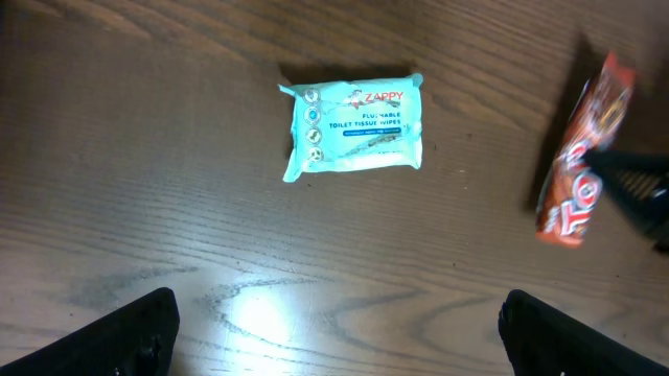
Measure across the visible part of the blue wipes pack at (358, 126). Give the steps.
Actual span: about 10.9 cm
Opposite edges: (292, 133), (421, 121)
Apparent span = sqrt((421 - 292)^2 + (133 - 121)^2) = 130 px
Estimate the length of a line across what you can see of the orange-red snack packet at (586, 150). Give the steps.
Actual span: about 19.1 cm
Opposite edges: (552, 242), (619, 66)
Apparent span = sqrt((619 - 552)^2 + (242 - 66)^2) = 188 px
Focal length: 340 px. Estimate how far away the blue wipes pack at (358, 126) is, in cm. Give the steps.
Depth = focal length * actual span / apparent span = 340 * 10.9 / 130 = 28.5 cm
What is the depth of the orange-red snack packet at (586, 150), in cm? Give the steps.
Depth = focal length * actual span / apparent span = 340 * 19.1 / 188 = 34.5 cm
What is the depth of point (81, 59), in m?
0.253
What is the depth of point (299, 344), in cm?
33.3
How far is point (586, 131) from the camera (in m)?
0.325
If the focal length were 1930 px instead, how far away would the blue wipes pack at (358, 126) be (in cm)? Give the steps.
Depth = focal length * actual span / apparent span = 1930 * 10.9 / 130 = 161.8 cm
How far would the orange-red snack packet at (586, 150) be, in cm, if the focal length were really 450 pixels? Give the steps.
Depth = focal length * actual span / apparent span = 450 * 19.1 / 188 = 45.7 cm
